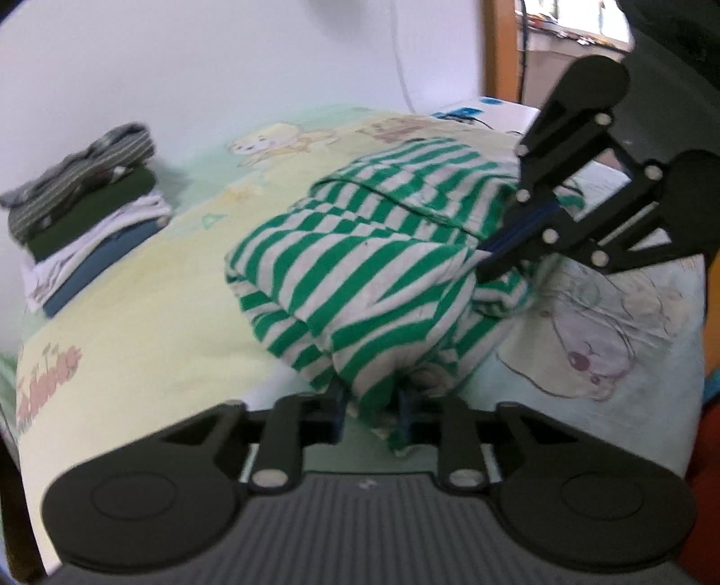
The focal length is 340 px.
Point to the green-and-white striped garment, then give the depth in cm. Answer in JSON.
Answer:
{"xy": [360, 269], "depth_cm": 16.3}

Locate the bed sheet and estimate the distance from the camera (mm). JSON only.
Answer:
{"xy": [148, 288], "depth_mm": 294}

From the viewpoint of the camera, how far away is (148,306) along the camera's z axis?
0.899 feet

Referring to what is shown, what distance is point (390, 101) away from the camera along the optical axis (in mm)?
876

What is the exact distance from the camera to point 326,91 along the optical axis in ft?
2.336

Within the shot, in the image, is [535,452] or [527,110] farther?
[527,110]

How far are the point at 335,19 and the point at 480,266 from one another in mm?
824

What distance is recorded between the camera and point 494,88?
118.8cm

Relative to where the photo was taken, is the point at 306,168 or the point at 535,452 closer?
the point at 535,452

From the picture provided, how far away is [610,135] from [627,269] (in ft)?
0.218

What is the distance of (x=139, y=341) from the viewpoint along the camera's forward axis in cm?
24.3

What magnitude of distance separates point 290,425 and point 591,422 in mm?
171

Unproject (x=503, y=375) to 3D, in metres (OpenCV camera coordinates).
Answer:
(0.079, 0.045, 0.190)

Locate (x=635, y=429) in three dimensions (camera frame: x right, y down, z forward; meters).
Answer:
(0.158, 0.077, 0.146)

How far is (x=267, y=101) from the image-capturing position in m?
0.620

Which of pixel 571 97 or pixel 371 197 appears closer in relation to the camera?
pixel 571 97

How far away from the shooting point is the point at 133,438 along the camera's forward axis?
0.583 feet

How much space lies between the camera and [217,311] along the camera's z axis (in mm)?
257

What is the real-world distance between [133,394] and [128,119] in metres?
0.525
